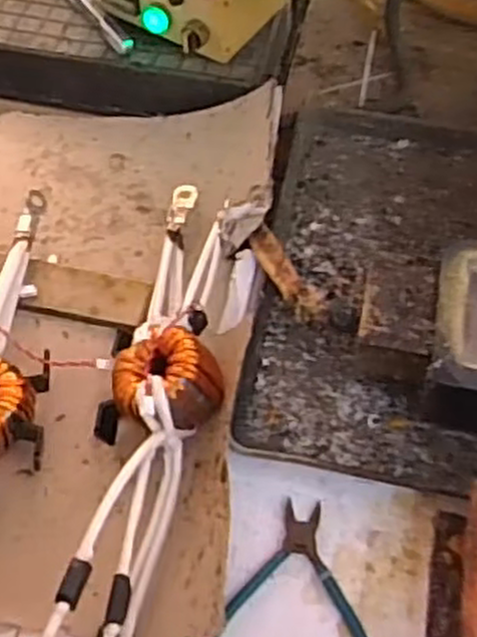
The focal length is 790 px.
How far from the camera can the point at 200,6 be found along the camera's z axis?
79.3cm

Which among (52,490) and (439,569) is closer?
(439,569)

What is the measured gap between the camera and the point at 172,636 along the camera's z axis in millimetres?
562

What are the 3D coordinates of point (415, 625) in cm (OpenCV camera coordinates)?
(12.8, 22.1, 57.3)

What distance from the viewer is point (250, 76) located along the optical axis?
2.724 ft

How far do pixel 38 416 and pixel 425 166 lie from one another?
1.537ft

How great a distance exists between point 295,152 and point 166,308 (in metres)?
0.228

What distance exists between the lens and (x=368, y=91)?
887 millimetres

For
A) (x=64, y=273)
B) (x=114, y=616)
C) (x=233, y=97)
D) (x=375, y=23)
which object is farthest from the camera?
(x=375, y=23)

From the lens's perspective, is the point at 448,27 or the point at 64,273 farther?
the point at 448,27

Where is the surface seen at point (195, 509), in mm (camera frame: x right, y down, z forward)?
(-33, 147, 614)

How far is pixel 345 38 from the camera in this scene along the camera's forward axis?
3.106 feet

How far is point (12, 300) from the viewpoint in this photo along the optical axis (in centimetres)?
72.1

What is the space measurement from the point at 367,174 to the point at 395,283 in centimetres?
20.9

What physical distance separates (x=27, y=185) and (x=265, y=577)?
48.3 centimetres

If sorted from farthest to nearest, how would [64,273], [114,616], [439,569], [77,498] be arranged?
1. [64,273]
2. [77,498]
3. [439,569]
4. [114,616]

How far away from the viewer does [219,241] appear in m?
0.735

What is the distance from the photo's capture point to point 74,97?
0.875 meters

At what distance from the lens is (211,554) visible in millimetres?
564

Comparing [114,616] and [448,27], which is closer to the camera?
[114,616]

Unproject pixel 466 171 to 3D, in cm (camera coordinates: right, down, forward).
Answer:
(24.0, -15.5, 82.5)

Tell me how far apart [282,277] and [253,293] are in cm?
3.9

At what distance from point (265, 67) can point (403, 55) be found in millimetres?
174
